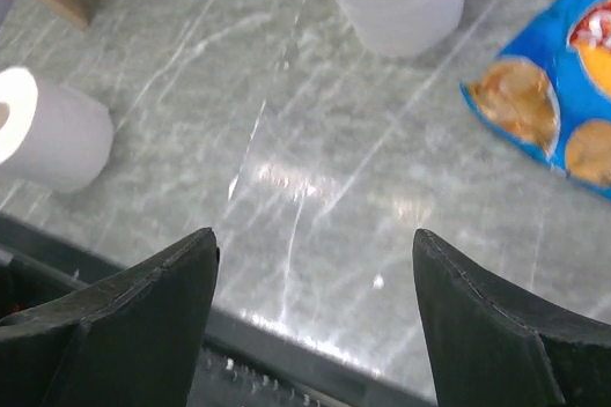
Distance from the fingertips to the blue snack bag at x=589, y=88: 29.7 cm.
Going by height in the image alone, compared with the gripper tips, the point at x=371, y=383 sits lower.
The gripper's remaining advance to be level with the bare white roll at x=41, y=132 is 25.0 cm.
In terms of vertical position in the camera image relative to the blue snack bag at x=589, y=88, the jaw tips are further down.
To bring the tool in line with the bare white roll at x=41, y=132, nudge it left.
